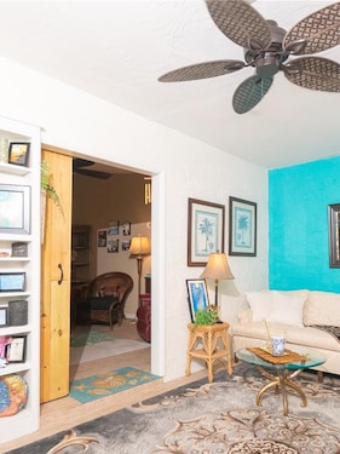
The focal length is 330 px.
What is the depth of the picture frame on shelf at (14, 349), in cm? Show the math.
Edge pixels: (15, 335), (15, 363)
True size ≈ 20.3 cm
Size in pixels = 363 − 335 = 28 px
Distance from the camera = focal length × true size / size in pixels = 330 × 20.3 / 28 = 239.2 cm
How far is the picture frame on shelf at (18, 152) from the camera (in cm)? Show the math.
Edge pixels: (19, 141), (19, 166)
True size ≈ 18.2 cm
Size in pixels = 166 − 141 = 25 px
Distance from the camera = focal length × true size / size in pixels = 330 × 18.2 / 25 = 240.2 cm
